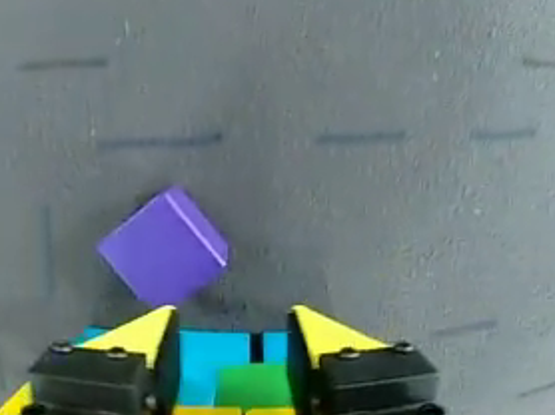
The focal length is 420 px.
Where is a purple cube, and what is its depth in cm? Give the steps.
Location: (162, 248)
Edge pixels: (134, 212), (198, 291)
Apparent size = sqrt((198 - 134)**2 + (291 - 212)**2) = 102 px
True size ~ 3.1 cm
Depth = focal length * true size / apparent size = 420 * 3.1 / 102 = 12.8 cm
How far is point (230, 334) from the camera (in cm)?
15.2
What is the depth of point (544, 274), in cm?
15.1
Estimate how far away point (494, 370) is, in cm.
15.1
